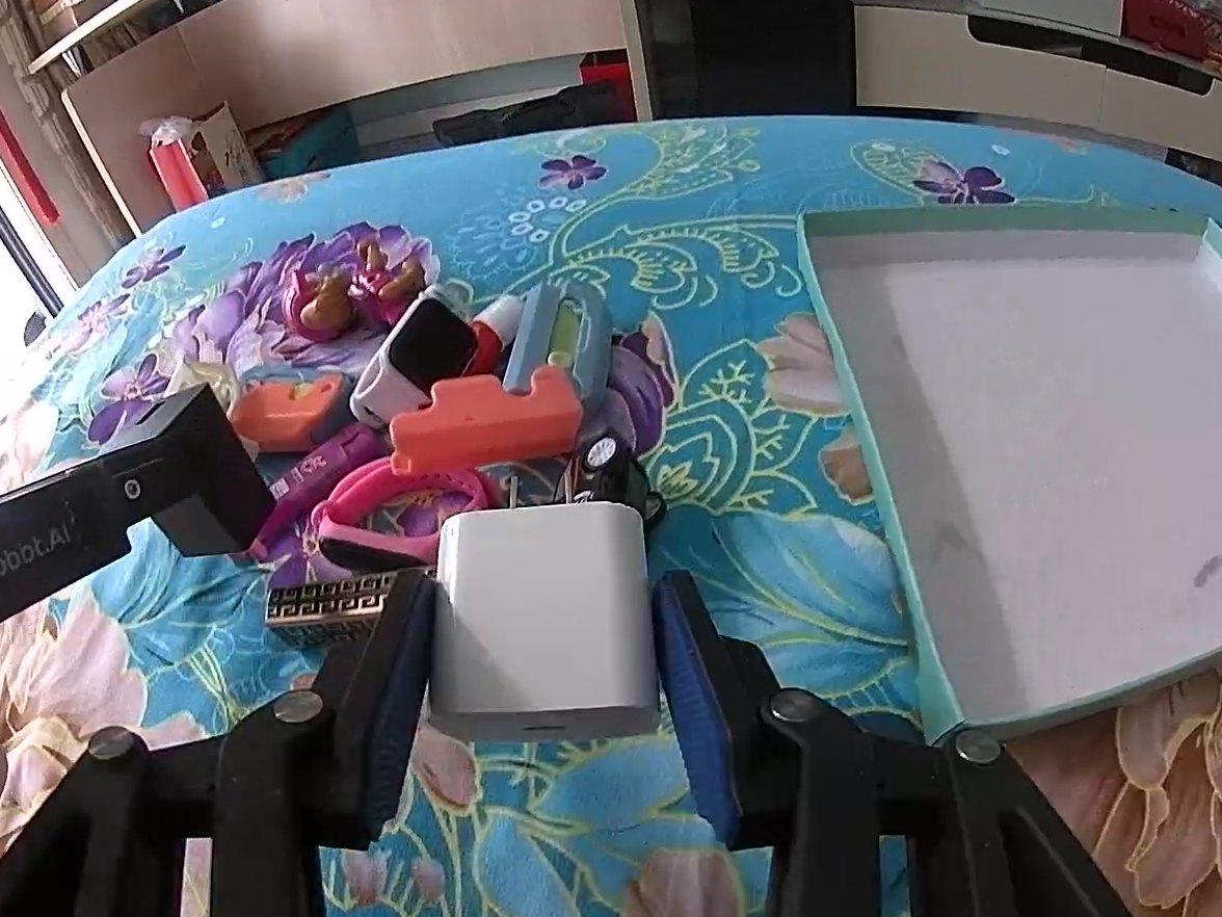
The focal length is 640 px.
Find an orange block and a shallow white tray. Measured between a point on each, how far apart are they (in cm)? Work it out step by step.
Orange block: at (474, 424), depth ≈ 21.7 cm
Shallow white tray: at (1073, 387), depth ≈ 19.6 cm
Offset in the image plane ≈ 24.6 cm
Depth offset = 21.7 - 19.6 = 2.1 cm
Straight-line distance = √(offset in the image plane² + depth offset²) = √(24.6² + 2.1²) = 24.7 cm
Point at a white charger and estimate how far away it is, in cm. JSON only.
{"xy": [542, 593], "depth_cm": 11.0}
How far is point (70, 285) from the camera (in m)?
1.265
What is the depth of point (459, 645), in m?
0.105
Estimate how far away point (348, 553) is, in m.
0.210
